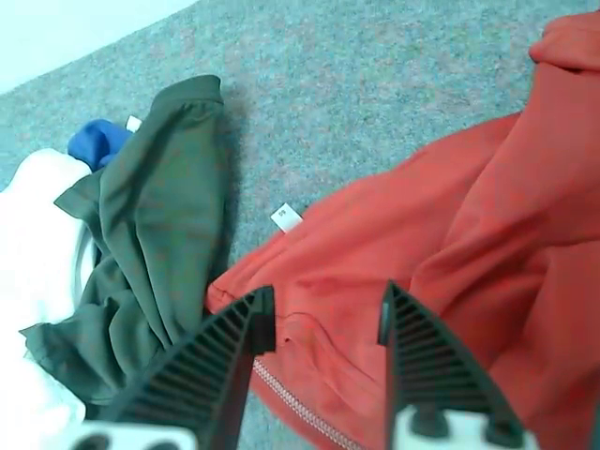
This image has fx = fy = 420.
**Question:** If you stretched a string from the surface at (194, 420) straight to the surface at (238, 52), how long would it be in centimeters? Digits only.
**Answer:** 37.6

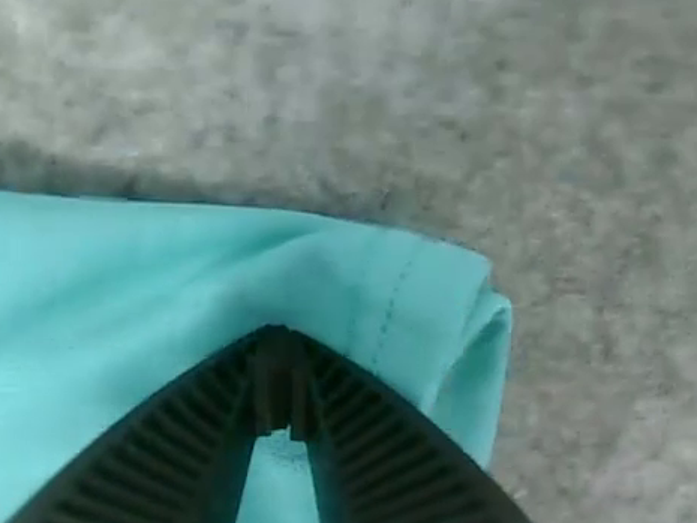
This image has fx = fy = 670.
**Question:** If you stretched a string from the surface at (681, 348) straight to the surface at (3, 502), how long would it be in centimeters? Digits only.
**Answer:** 13.3

